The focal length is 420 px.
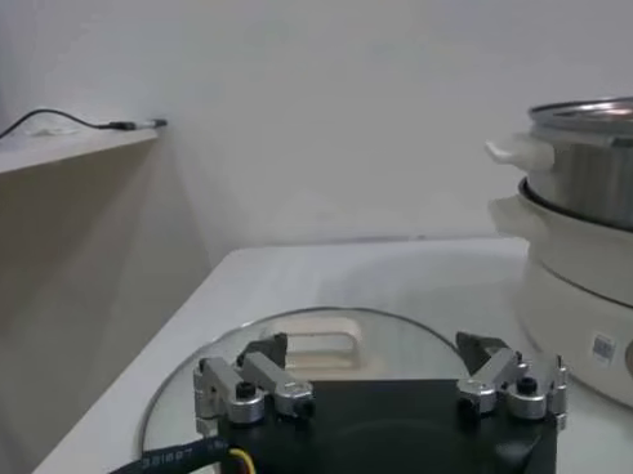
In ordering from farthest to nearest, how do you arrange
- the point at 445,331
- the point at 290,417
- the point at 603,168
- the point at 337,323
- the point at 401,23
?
the point at 401,23 > the point at 445,331 > the point at 337,323 > the point at 603,168 > the point at 290,417

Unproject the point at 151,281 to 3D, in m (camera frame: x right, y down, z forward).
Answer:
(-0.303, 0.082, 0.808)

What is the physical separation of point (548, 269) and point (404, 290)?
21.7cm

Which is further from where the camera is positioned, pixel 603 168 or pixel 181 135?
pixel 181 135

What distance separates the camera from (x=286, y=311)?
51.9 cm

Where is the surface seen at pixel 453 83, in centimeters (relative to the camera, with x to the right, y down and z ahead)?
(20.4, -22.9, 61.6)

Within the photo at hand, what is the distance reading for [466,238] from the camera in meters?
0.686

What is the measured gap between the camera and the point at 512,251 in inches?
24.28

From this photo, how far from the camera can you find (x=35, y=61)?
703 mm

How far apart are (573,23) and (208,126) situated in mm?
561

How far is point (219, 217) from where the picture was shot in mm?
744

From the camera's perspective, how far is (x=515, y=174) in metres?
0.645

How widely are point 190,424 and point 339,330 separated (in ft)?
0.479

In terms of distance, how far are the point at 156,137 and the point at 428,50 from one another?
448 millimetres

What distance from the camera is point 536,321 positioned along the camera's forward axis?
370mm

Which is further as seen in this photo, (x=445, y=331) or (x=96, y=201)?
(x=96, y=201)

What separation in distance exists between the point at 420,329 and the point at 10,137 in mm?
656

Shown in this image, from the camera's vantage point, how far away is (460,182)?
662mm

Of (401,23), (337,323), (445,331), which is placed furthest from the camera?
(401,23)

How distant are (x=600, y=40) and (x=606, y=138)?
42.2cm

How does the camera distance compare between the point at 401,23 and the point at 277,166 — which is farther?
the point at 277,166

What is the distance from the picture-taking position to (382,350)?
41.4 centimetres

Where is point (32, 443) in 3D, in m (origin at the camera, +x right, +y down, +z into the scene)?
(-0.638, 0.467, 0.998)
